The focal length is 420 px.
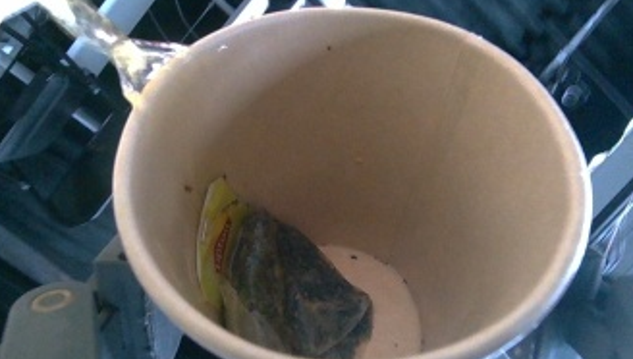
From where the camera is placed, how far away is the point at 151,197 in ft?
0.243

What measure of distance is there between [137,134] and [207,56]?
0.077ft

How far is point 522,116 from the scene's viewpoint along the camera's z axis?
0.080 m

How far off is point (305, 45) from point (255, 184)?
0.047 meters

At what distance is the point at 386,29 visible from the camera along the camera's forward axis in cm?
9.1

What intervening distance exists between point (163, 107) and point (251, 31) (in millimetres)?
25

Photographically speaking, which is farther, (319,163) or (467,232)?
(319,163)

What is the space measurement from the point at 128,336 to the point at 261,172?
6.1 centimetres

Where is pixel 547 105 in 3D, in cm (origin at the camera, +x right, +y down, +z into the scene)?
(4.0, -1.3, 7.5)

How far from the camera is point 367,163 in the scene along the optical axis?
128 mm

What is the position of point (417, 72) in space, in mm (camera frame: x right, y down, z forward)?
(22, -24, 95)

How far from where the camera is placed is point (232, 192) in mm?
115

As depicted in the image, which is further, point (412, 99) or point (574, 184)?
point (412, 99)

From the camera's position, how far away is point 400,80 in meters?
0.097

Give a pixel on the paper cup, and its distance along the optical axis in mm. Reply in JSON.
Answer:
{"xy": [421, 139], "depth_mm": 107}

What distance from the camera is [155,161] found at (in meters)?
0.075

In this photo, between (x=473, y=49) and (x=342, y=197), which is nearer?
(x=473, y=49)

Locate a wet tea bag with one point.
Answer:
[292,294]

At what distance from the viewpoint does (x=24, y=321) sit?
6.0cm
